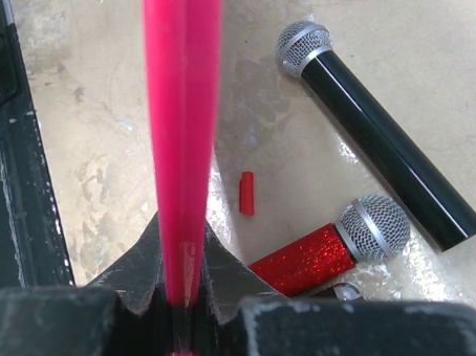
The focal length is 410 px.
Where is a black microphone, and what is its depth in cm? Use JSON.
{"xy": [419, 184], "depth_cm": 30.5}
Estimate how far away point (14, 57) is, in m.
0.588
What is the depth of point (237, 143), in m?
0.410
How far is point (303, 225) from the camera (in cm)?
36.2
